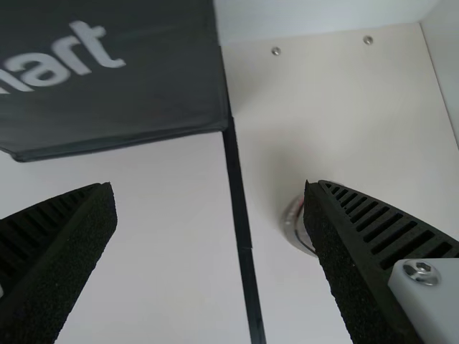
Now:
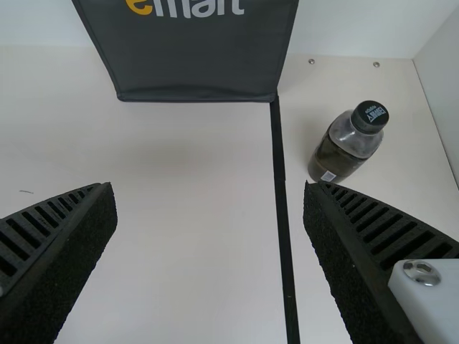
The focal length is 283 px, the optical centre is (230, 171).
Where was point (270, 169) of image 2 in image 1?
[231, 233]
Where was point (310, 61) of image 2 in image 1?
[273, 51]
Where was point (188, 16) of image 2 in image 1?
[32, 86]
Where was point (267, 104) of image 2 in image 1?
[219, 133]
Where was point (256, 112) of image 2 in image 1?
[204, 145]
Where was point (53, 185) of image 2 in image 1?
out of view
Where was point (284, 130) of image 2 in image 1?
[245, 171]
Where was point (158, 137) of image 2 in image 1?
hidden
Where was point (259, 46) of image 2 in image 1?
[178, 87]
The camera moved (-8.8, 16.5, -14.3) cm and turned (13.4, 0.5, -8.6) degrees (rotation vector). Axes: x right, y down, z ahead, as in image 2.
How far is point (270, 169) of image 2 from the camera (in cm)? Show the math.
In image 1: (231, 233)
Lens distortion: small
With the camera's turn undone = (231, 233) rotated by (-13.4, -0.5, 8.6) degrees = (213, 306)
Shift in y = 306 - 169 = 137 px
Pixels from centre = 306 - 171 = 135 px
Depth = (focal length · move down - pixels from centre · move ahead) / shift = (283 · 16.5 - 135 · (-14.3)) / 137 = (4669.5 - (-1930.5)) / 137 = 6600 / 137 = 48.2 cm
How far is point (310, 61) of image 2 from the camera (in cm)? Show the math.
In image 1: (273, 51)
Lens distortion: small
With the camera's turn undone = (273, 51) rotated by (-13.4, -0.5, 8.6) degrees = (279, 130)
Shift in y = 130 - 61 = 69 px
Pixels from centre = 130 - 171 = -41 px
Depth = (focal length · move down - pixels from centre · move ahead) / shift = (283 · 16.5 - (-41) · (-14.3)) / 69 = (4669.5 - 586.3) / 69 = 4083.2 / 69 = 59.2 cm
